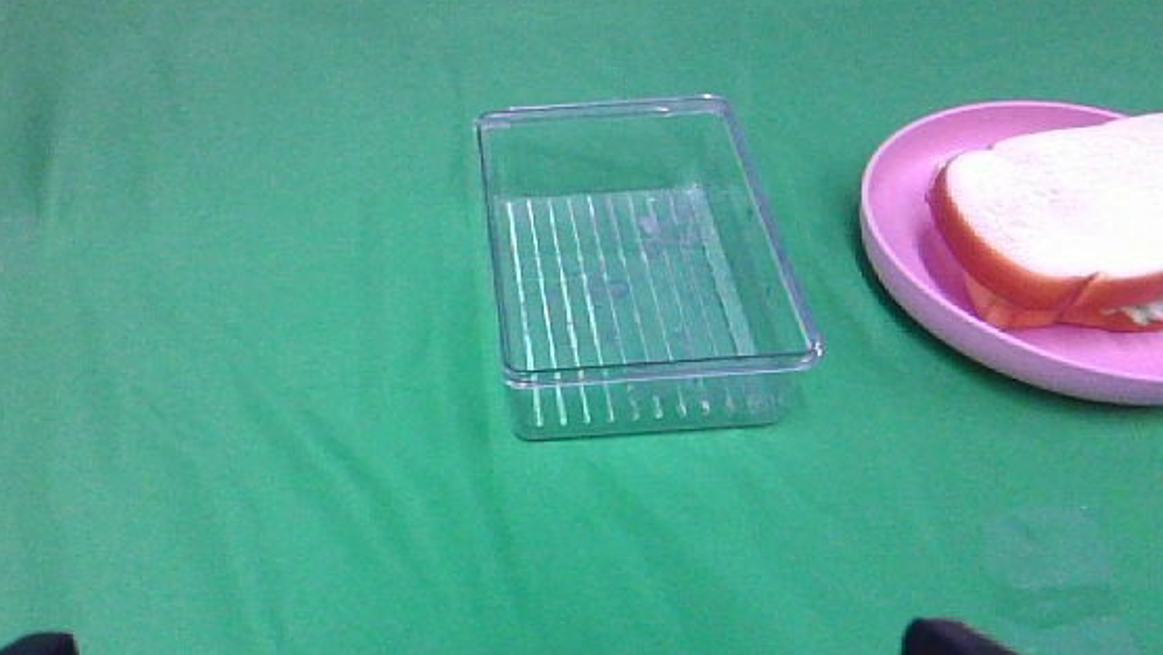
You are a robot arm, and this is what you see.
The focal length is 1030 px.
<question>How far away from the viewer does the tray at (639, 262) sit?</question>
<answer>Looks like 53.5 centimeters.</answer>
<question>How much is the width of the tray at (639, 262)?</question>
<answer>Around 14.1 centimeters across.</answer>
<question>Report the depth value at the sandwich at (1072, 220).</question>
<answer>Approximately 49.5 centimeters.</answer>
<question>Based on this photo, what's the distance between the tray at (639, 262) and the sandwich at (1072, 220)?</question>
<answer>Best guess: 20.3 centimeters.</answer>
